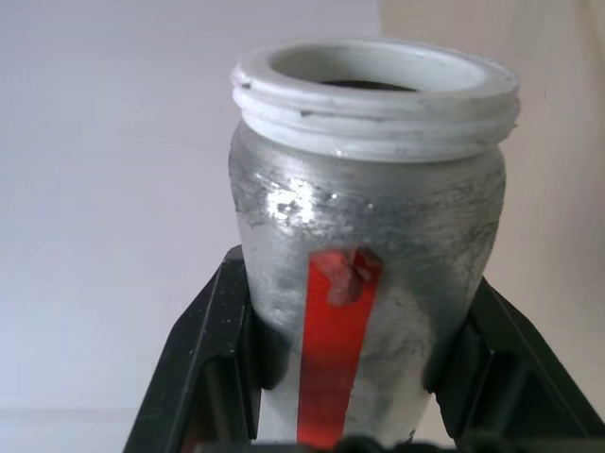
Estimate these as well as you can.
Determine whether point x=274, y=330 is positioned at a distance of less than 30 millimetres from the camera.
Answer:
no
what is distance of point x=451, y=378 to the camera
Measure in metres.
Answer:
~0.070 metres
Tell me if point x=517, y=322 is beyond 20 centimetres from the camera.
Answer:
no
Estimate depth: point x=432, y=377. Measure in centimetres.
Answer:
~7.2 centimetres
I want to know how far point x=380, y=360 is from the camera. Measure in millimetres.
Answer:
~62 millimetres
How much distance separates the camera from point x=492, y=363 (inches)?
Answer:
~2.4 inches
